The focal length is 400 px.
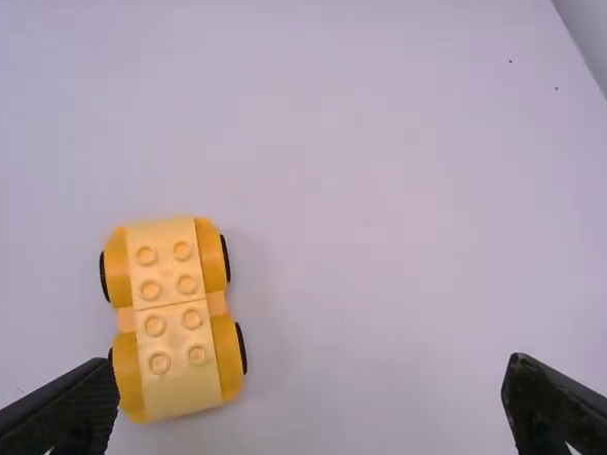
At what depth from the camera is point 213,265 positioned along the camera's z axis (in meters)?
0.198

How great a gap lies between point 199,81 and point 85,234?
123 mm

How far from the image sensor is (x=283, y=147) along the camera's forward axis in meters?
0.266

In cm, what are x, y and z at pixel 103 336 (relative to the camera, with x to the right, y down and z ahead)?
(-10.2, 5.5, 20.3)

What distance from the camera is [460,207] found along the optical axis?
28.2cm

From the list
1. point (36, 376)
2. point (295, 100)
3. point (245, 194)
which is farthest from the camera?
point (295, 100)

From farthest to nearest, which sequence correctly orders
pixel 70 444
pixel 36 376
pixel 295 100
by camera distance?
pixel 295 100, pixel 36 376, pixel 70 444

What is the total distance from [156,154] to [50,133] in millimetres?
60

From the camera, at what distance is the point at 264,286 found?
23.1cm

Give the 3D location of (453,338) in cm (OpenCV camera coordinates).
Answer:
(9.2, 6.8, 24.6)

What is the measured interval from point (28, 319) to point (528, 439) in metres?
0.217

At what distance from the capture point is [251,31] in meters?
0.294

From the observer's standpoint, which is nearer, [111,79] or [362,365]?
[362,365]

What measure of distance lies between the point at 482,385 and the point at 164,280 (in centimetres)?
19.4

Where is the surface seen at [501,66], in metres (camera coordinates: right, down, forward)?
(0.171, -0.139, 0.345)

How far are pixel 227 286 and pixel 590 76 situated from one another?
15.21 inches

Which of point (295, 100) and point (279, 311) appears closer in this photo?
point (279, 311)

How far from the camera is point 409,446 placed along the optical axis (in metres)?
0.218

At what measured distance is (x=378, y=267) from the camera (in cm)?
25.1

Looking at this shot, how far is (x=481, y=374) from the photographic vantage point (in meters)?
0.243

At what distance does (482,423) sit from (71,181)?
0.901 feet

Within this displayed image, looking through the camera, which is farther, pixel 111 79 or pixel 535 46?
pixel 535 46

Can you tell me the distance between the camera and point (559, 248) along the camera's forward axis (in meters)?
0.291
